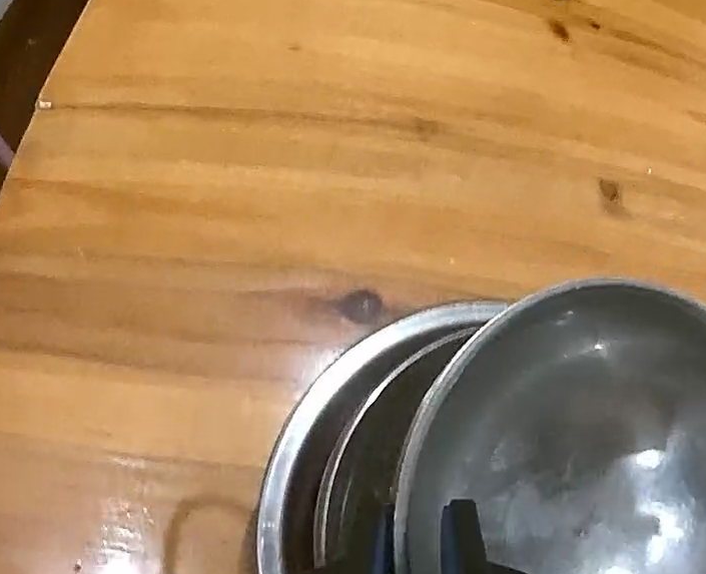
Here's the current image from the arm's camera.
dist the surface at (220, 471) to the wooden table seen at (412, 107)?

It's about 0.195 m.

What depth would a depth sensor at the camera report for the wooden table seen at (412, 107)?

It's roughly 0.300 m from the lens.

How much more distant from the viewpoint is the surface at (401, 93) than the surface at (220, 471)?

Looks like 0.094 m.

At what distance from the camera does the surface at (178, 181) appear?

About 0.260 m.

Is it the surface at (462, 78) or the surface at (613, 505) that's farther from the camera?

The more distant is the surface at (462, 78).

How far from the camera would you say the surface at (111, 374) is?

It's roughly 0.219 m from the lens.

